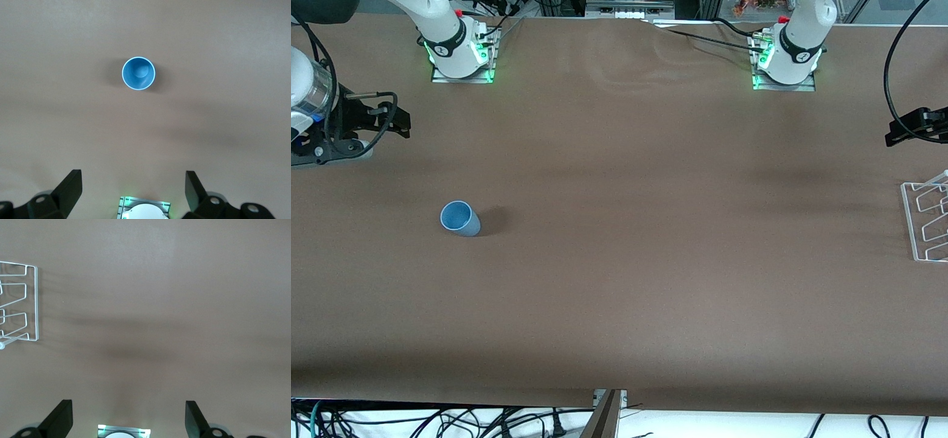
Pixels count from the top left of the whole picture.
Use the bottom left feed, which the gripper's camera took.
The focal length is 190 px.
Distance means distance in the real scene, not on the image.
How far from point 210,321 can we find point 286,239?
29.8 centimetres

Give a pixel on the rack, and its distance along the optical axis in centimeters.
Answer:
(12, 304), 57.3 centimeters

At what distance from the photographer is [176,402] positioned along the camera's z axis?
67.9 centimetres

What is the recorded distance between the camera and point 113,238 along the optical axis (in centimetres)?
52.9

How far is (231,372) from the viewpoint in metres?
0.650

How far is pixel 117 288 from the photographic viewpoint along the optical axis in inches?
22.32

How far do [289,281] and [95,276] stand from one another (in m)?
0.571

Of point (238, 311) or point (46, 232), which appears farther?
point (238, 311)

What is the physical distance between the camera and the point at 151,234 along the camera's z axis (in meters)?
0.528

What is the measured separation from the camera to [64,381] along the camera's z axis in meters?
0.648

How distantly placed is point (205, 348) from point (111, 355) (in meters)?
0.310

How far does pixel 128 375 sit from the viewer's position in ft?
2.120

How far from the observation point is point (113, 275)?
556 millimetres

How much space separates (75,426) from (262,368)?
0.698 metres

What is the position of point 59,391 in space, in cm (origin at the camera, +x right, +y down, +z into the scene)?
(-30.0, 21.9, 65.8)

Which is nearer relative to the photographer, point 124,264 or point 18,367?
point 124,264

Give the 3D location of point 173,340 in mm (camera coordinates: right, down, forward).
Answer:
(89, 38, 615)

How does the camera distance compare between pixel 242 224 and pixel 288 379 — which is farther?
pixel 288 379
